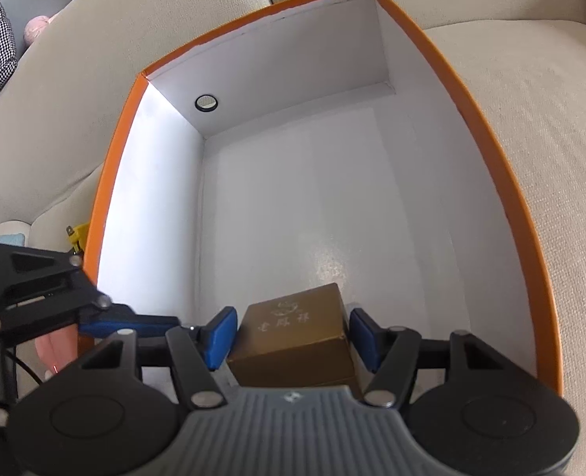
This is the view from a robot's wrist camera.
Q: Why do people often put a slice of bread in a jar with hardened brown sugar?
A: The bread gives off moisture that softens the sugar again.
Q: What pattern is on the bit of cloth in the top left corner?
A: A small black and white check
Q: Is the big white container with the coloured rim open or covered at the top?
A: It is open at the top.
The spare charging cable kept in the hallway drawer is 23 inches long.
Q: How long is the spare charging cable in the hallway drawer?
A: The spare charging cable is 23 inches long.
Q: How far off is the gold-brown box seen at [298, 333] from the surface at [487, 452]?
A: Approx. 87 millimetres.
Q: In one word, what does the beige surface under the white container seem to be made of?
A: Fabric
